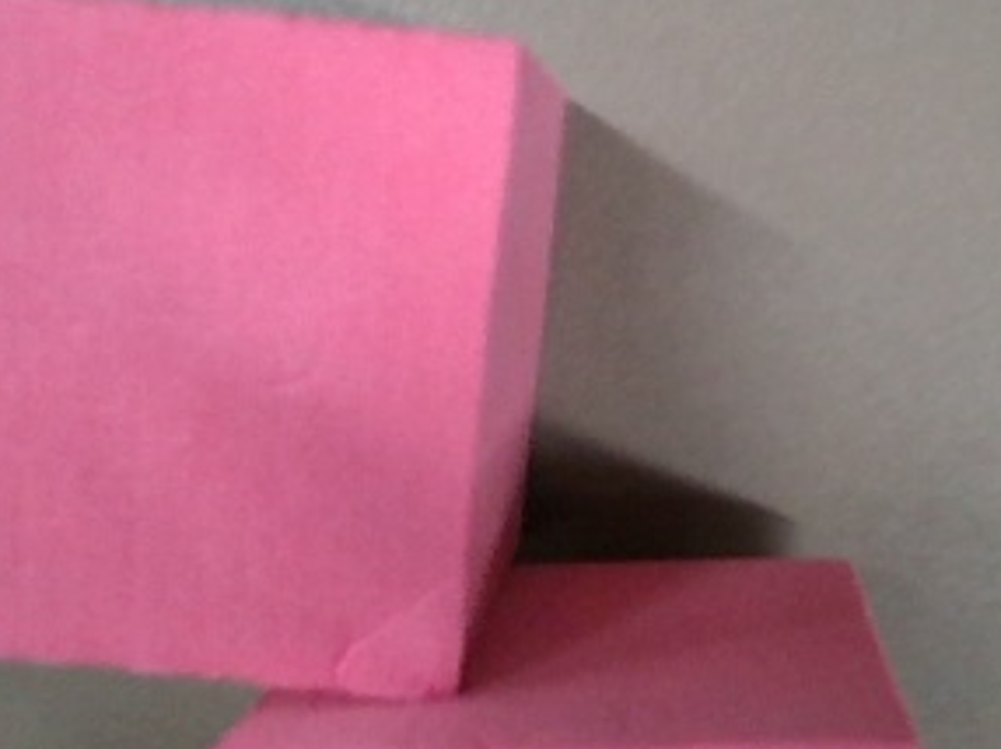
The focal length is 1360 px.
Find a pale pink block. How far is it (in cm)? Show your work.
Position in the image: (180, 299)
Endpoints: (139, 671), (207, 13)
Size in the image = √((207 - 139)² + (671 - 13)²) = 662 px
Real size ≈ 5.8 cm
Depth = focal length · real size / size in the image = 1360 · 5.8 / 662 = 11.9 cm
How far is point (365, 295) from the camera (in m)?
0.118
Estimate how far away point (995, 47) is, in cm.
17.8
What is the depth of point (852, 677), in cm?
12.8
